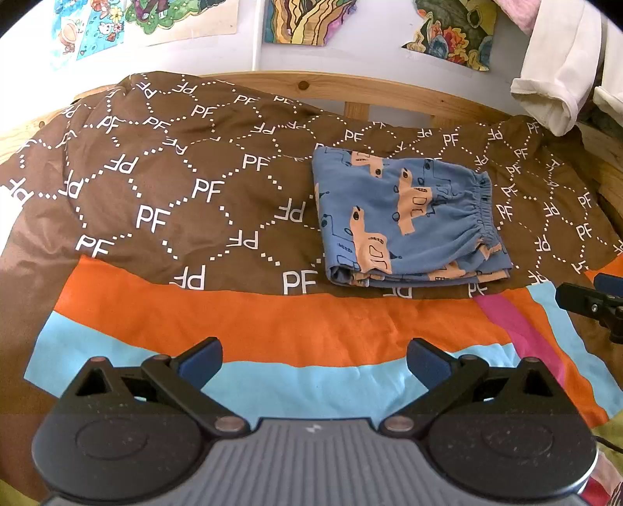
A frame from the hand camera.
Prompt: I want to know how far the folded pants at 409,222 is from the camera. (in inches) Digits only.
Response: 11.6

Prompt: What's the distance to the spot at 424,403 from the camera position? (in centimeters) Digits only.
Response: 6.7

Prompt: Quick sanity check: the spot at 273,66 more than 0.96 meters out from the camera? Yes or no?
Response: no

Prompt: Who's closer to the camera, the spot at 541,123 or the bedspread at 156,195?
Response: bedspread at 156,195

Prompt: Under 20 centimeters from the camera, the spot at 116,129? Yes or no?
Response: no

